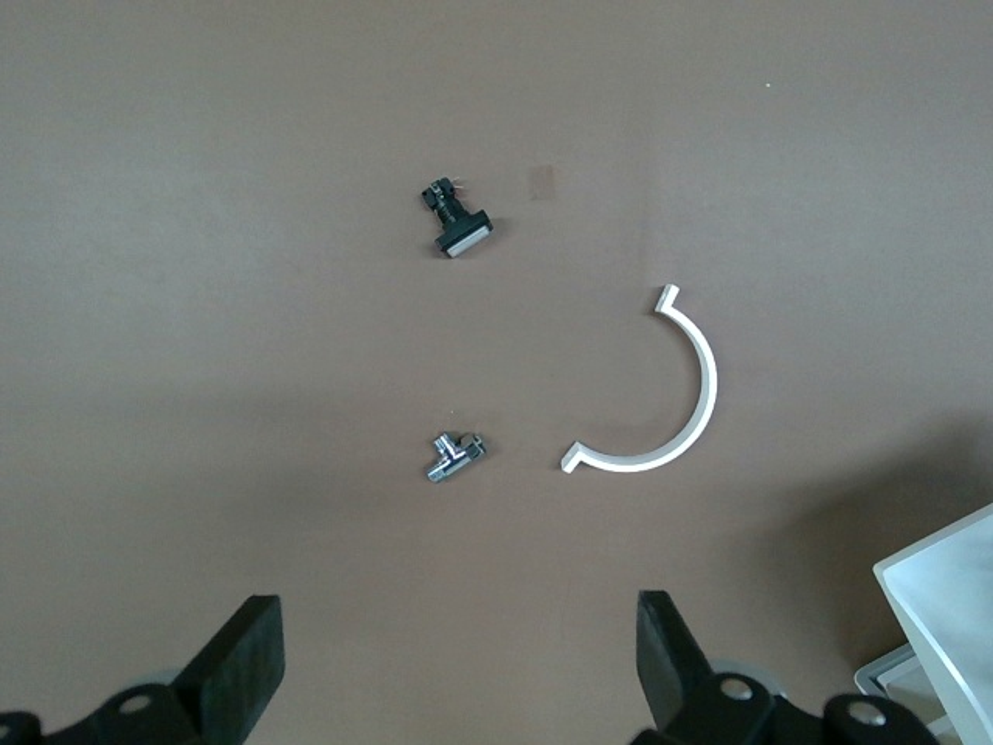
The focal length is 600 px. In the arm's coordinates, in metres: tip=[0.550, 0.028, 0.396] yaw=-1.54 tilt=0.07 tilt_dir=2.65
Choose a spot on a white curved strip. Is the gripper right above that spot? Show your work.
White curved strip: pixel (622, 464)
Where the gripper would land: (504, 383)
Gap right in the image ≈ 0.108 m
Gap up in the image ≈ -0.075 m
Image right, in the arm's axes = (cos(yaw), sin(yaw)) = (cos(-1.54), sin(-1.54)) = (0.031, -1.000)
Image up, in the arm's axes = (-sin(yaw), cos(yaw)) = (1.000, 0.031)
Move = gap right · image right + gap up · image up = 0.108 · (0.031, -1.000) + (-0.075) · (1.000, 0.031) = (-0.072, -0.110) m
Goal = tip + move = (0.550, 0.028) + (-0.072, -0.110) = (0.478, -0.082) m
Distance to move = √((-0.072)² + (-0.110)²) = 0.131 m
Lined up (within 0.02 m)? 0.131 ≥ 0.02, so no
